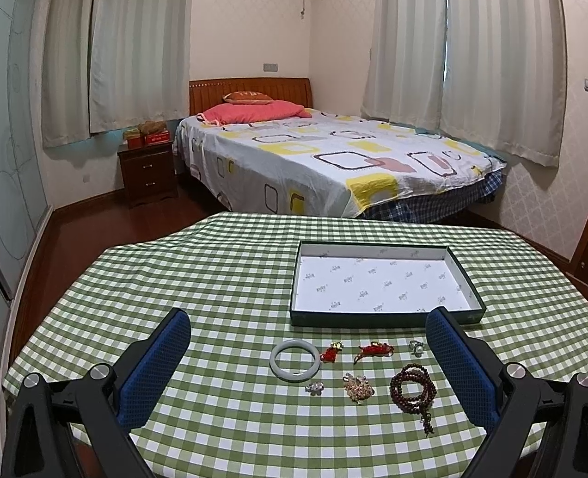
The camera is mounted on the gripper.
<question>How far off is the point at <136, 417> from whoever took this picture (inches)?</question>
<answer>2.6 inches</answer>
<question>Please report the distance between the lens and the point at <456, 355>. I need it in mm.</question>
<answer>84 millimetres</answer>
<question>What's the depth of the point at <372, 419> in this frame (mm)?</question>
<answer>287 millimetres</answer>
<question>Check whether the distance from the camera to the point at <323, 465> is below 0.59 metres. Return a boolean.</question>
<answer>true</answer>
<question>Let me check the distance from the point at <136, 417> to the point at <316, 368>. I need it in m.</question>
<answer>0.321 metres</answer>
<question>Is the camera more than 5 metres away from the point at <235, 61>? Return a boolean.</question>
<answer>false</answer>
